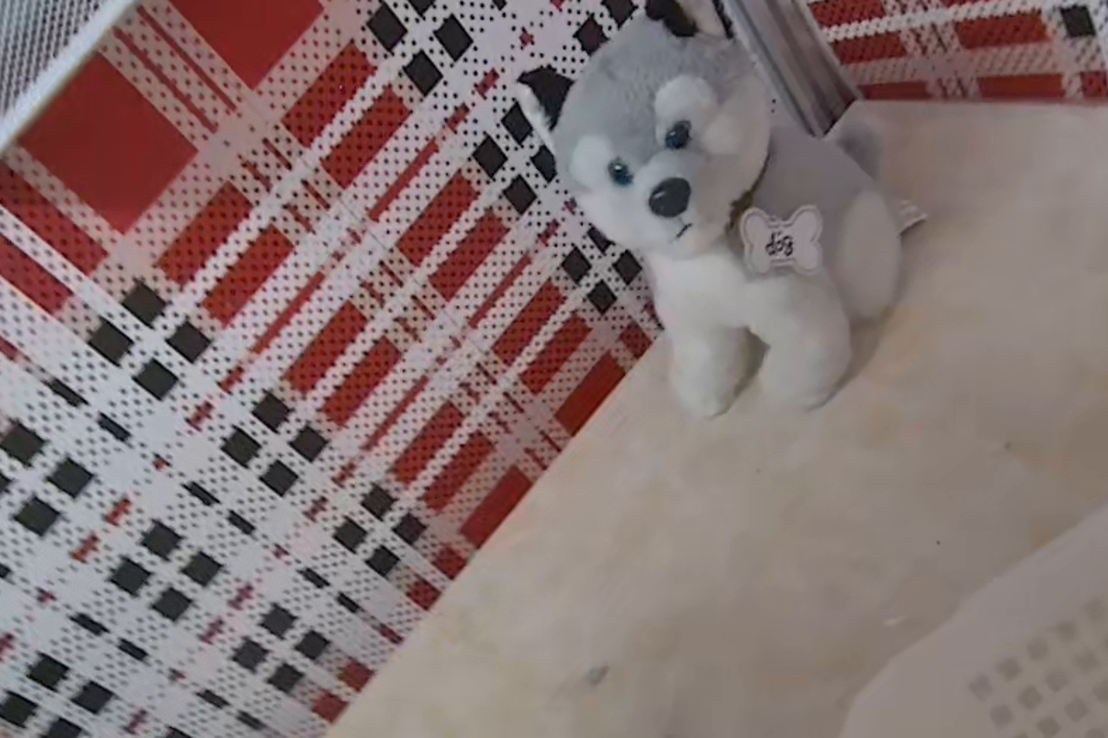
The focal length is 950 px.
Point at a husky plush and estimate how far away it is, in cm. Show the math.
Pixel: (763, 224)
Opposite edges: (625, 25), (840, 380)
Apparent span = sqrt((840 - 625)^2 + (380 - 25)^2) = 415 px
Actual span: about 21.9 cm
Depth = focal length * actual span / apparent span = 950 * 21.9 / 415 = 50.1 cm
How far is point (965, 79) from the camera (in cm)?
67.8
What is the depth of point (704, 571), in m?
0.556
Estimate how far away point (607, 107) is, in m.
0.482
